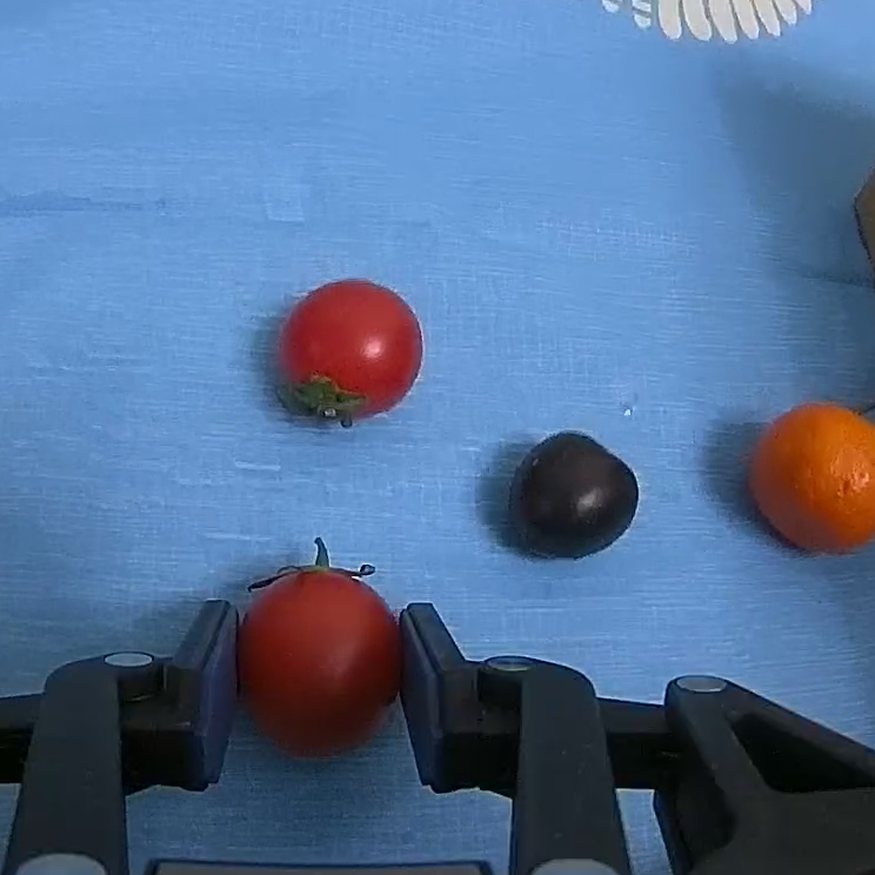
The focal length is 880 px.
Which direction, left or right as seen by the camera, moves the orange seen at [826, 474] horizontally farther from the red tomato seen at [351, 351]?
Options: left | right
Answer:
right
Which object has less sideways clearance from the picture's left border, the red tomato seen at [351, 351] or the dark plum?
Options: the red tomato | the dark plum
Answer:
the red tomato
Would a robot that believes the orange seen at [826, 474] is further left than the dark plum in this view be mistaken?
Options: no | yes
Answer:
yes
